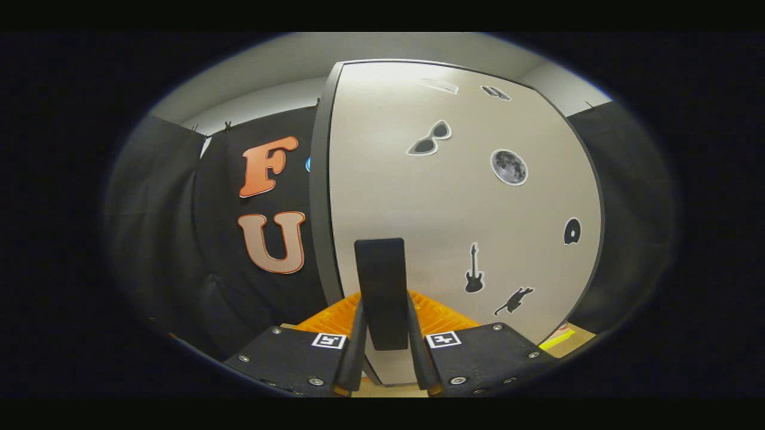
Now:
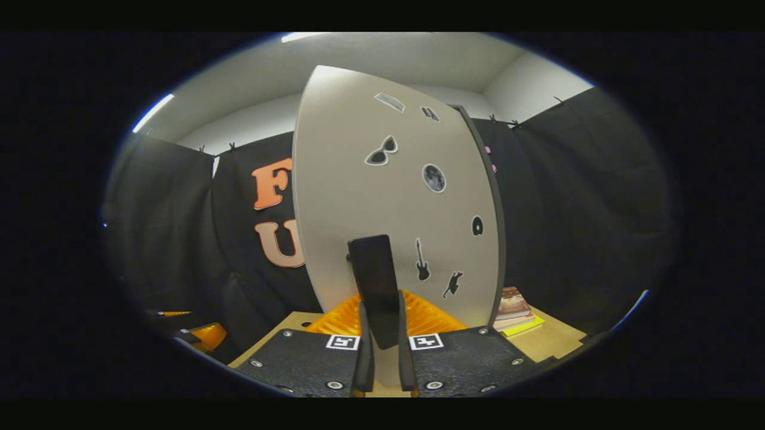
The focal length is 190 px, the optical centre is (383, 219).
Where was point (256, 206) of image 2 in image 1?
[241, 194]
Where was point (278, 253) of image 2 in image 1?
[265, 254]
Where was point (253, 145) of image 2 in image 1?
[252, 123]
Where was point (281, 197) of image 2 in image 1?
[273, 183]
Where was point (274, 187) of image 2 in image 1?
[267, 170]
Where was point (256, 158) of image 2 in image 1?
[251, 137]
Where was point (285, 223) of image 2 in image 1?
[276, 217]
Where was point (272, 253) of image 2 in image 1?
[257, 254]
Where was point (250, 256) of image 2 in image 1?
[232, 256]
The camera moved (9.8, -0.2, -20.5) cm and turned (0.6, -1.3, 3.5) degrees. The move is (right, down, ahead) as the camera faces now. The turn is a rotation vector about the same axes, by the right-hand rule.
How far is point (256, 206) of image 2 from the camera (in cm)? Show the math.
Match in image 1: (241, 194)
Lens distortion: too large to triangulate
Depth ≈ 88.5 cm
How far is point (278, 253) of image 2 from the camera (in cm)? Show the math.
Match in image 1: (265, 254)
Lens distortion: too large to triangulate
Depth ≈ 89.4 cm
